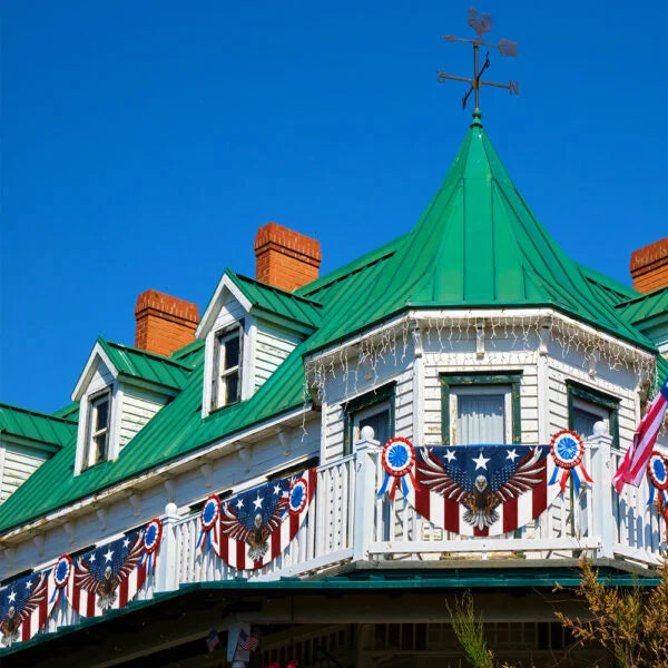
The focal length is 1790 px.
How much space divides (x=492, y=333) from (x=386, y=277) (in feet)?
8.65

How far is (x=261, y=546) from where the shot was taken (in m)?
21.1

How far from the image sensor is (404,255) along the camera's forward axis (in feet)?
81.7

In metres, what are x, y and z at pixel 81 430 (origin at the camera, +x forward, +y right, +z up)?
(31.50, -4.45, -1.70)

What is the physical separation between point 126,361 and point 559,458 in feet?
42.1

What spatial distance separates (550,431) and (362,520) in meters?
3.27

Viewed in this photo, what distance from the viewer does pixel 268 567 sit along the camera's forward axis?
68.9 ft

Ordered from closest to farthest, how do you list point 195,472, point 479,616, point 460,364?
1. point 479,616
2. point 460,364
3. point 195,472

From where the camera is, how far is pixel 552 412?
73.3 ft

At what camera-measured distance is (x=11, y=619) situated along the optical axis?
25.4 metres

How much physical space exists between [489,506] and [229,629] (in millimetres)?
3177

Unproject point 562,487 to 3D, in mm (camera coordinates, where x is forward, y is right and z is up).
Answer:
(19609, 2513, -1681)

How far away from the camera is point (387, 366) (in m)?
23.1

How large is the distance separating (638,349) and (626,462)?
3.99 metres

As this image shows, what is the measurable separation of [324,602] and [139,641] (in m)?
3.20

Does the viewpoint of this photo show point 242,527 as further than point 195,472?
No

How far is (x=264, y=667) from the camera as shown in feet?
70.2

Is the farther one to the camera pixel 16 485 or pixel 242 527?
pixel 16 485

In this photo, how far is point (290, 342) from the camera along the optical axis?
92.2 ft

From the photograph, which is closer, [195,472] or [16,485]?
[195,472]

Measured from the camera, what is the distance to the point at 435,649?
2052 centimetres

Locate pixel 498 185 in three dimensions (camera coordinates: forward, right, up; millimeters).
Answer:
(25000, 2299, 2081)

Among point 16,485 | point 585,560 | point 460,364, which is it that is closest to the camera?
point 585,560
